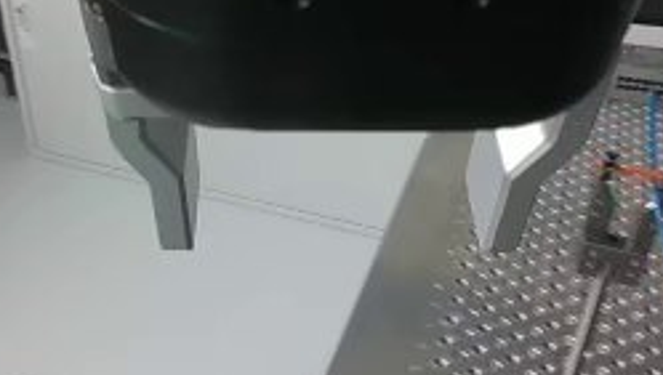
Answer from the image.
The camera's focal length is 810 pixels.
1. i need the depth for the spot at <57, 163>
A) 190 cm
B) 336 cm
A
2. distance the spot at <419, 355> and the spot at <315, 147>
A) 118 cm
B) 28 cm
C) 57 cm
A
3. Next: the spot at <163, 373> or the spot at <315, 147>, which is closer to the camera?
A) the spot at <163, 373>
B) the spot at <315, 147>
A
4. Let me know the depth of the spot at <419, 355>.
A) 33 cm
B) 50 cm
B
5. How much distance separates the camera from the spot at <360, 176>?
A) 106 cm
B) 167 cm
C) 68 cm
D) 262 cm
B
6. Could you estimate how far the spot at <217, 230> is from the camera?
A) 48 cm
B) 91 cm
C) 174 cm
D) 332 cm
C
7. Please tell me the depth of the spot at <107, 150> as seen from the camera.
A) 715 cm
B) 182 cm
C) 361 cm
B
8. Report the point-to-point distance between the spot at <217, 230> and the spot at <163, 373>.
A) 25 cm
B) 41 cm
B
